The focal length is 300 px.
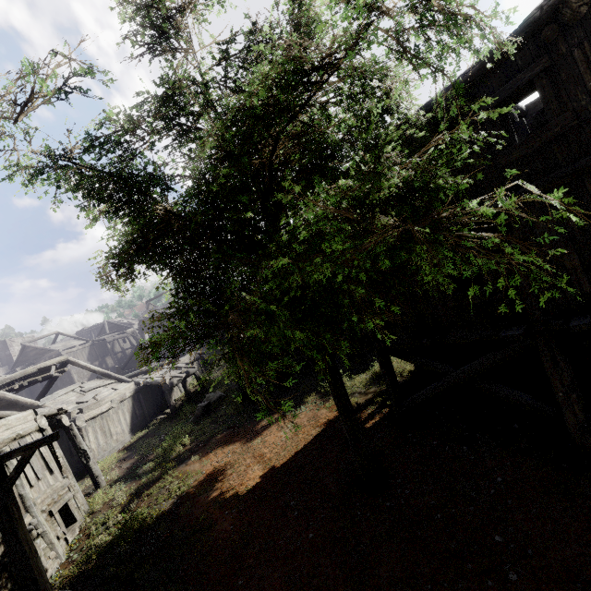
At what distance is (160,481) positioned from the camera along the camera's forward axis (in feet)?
41.4

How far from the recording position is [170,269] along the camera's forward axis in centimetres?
710

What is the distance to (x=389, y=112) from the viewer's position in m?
7.24

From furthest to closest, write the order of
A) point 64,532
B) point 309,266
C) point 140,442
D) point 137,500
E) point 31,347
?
1. point 31,347
2. point 140,442
3. point 137,500
4. point 64,532
5. point 309,266

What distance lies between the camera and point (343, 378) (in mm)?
15195

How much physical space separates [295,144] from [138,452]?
18.0 metres

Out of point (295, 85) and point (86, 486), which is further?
point (86, 486)

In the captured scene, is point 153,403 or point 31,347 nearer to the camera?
point 153,403

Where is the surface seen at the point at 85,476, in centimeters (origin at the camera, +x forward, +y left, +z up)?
(1566, 1114, -962)

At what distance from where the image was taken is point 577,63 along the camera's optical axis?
520 centimetres

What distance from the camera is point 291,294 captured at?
3189 mm

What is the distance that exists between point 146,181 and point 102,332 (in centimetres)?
5887

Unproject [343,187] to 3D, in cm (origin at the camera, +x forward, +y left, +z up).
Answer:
(381, -61, 139)

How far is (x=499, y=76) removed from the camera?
6.06 meters

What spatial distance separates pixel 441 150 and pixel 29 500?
1602cm

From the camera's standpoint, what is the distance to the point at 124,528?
383 inches

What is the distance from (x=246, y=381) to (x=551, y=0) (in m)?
8.17

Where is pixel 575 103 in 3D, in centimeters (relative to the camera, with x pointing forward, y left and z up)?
(534, -507, 347)

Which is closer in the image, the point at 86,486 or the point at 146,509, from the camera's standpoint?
the point at 146,509

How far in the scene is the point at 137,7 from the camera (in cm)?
459

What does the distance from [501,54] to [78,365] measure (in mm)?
26663

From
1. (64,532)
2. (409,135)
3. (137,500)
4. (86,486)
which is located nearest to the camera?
(409,135)

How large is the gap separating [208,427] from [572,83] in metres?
18.4
